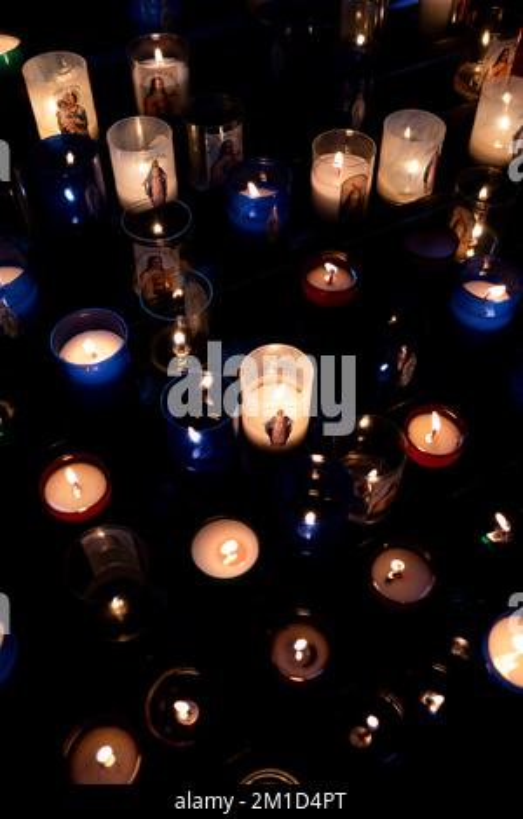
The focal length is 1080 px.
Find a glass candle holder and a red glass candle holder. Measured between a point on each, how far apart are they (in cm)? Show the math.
Glass candle holder: at (110, 581), depth ≈ 85.6 cm
Red glass candle holder: at (75, 488), depth ≈ 85.9 cm
Difference in the image plane ≈ 7.8 cm
Depth difference = 85.9 − 85.6 = 0.3 cm
Straight-line distance = √(difference in the image plane² + depth difference²) = √(7.8² + 0.3²) = 7.8 cm
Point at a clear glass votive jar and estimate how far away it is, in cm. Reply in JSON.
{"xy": [373, 467], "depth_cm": 89.4}
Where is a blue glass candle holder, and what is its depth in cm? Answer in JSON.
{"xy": [199, 429], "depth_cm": 82.1}
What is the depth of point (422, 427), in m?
0.927
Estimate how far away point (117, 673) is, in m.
0.824
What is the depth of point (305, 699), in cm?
83.1
